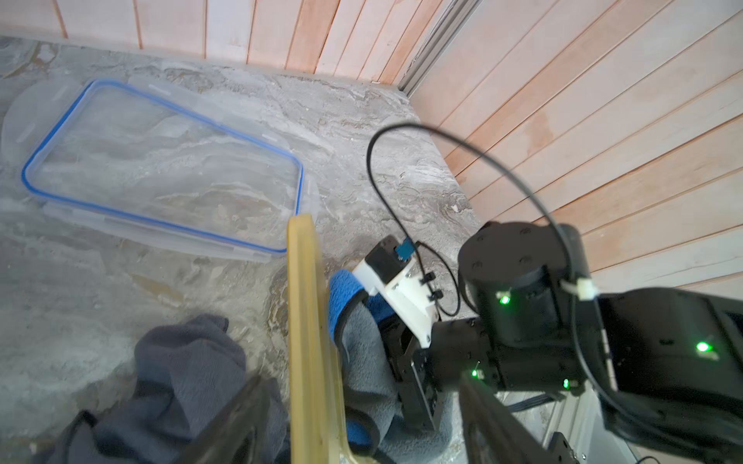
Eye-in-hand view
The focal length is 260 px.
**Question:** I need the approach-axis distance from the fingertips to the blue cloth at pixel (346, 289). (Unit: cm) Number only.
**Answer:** 11.4

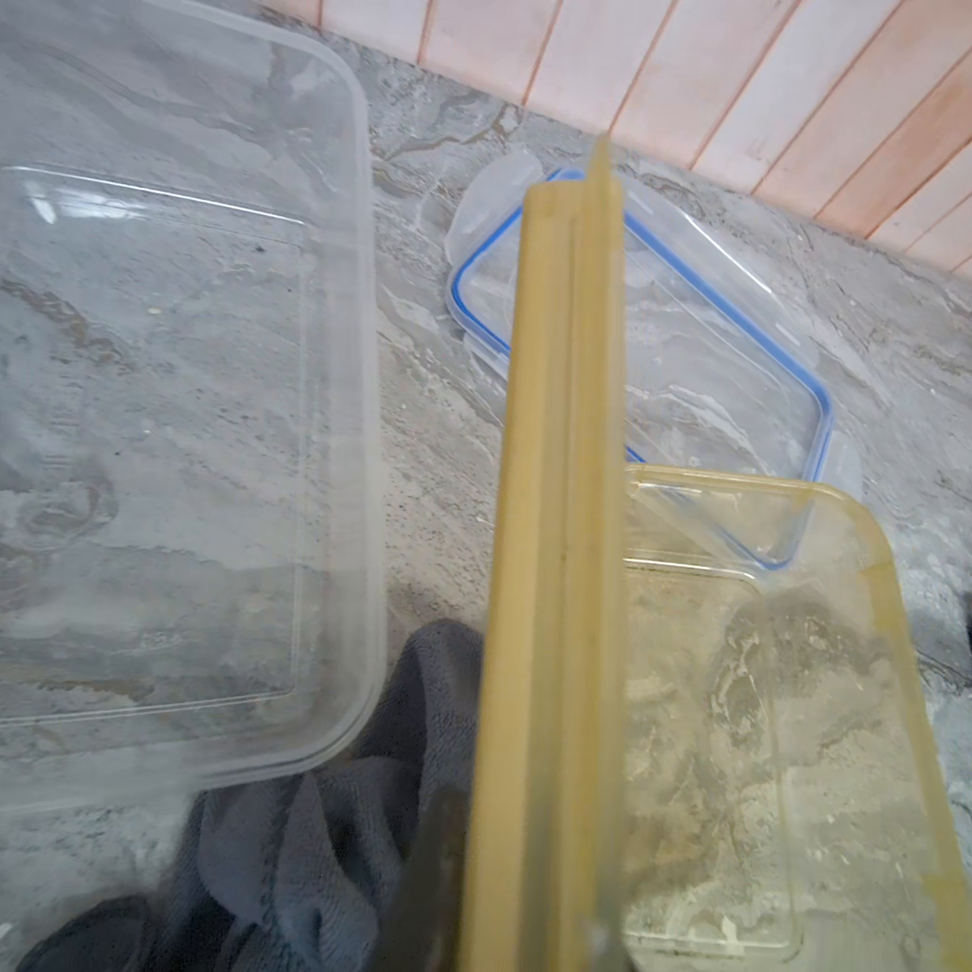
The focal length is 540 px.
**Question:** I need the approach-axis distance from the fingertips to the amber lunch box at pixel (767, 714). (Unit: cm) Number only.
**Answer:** 13.0

